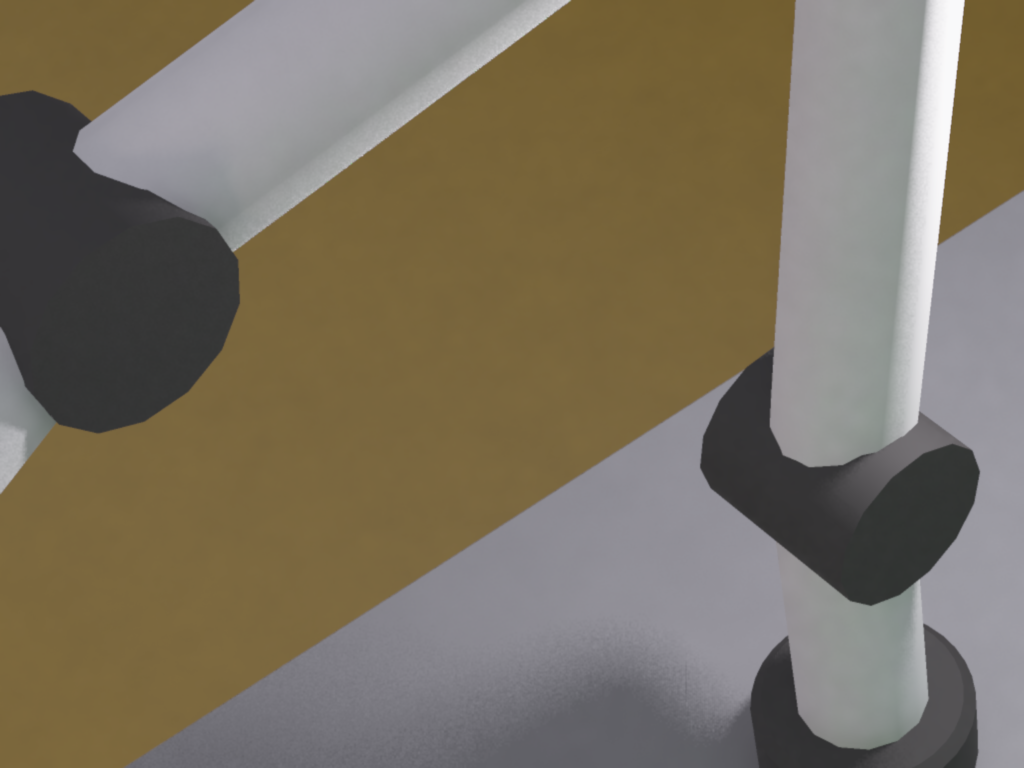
I want to know how far pixel column 90, row 241 is from the camera. Measure in meters.
=> Somewhere near 0.642m.
If I'm looking through this camera, how far away is pixel column 14, row 297 in meters?
=> Estimated at 0.648m.
how far away is pixel column 335, row 180 from the camera in this shot
Measure in meters.
=> The camera is 2.359m from pixel column 335, row 180.
